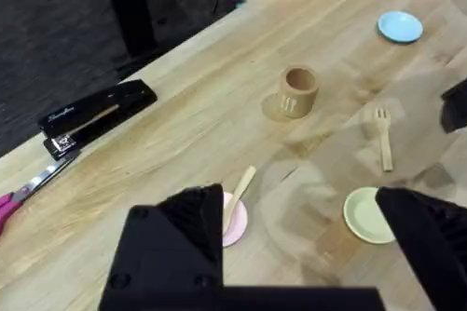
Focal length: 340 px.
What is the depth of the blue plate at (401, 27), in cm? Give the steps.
Actual size: about 8.6 cm
Opposite edges: (377, 27), (423, 27)
Size in the image = 423 - 377 = 46 px
Distance = focal length * actual size / size in the image = 340 * 8.6 / 46 = 63.6 cm
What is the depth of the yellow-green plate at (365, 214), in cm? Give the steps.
Actual size: about 7.5 cm
Opposite edges: (356, 189), (374, 243)
Size in the image = sqrt((374 - 356)^2 + (243 - 189)^2) = 57 px
Distance = focal length * actual size / size in the image = 340 * 7.5 / 57 = 44.7 cm
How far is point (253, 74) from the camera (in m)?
0.59
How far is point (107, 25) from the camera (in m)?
1.92
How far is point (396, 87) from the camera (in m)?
0.57
